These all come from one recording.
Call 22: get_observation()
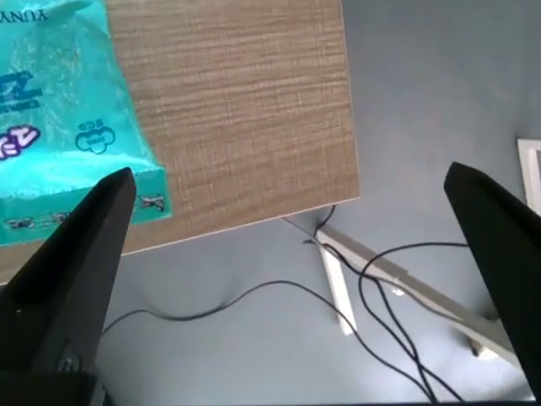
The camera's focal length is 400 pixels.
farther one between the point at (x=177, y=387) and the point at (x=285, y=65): the point at (x=177, y=387)
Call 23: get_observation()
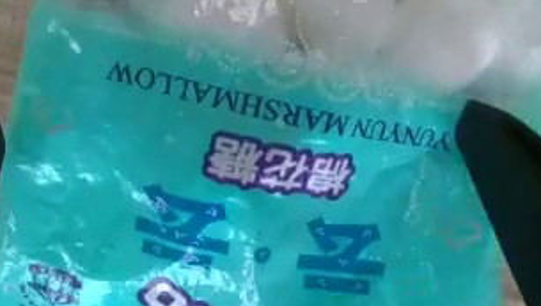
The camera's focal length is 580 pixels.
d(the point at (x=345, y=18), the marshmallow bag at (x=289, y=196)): 0.039 m
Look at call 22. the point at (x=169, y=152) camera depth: 0.218 m
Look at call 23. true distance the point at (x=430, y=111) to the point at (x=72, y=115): 0.077 m
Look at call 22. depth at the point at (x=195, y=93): 0.218 m
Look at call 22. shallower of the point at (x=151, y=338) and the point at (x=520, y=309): the point at (x=520, y=309)
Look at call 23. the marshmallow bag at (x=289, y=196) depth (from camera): 0.129 m
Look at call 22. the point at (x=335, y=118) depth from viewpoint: 0.245 m
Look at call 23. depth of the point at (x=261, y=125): 0.126 m
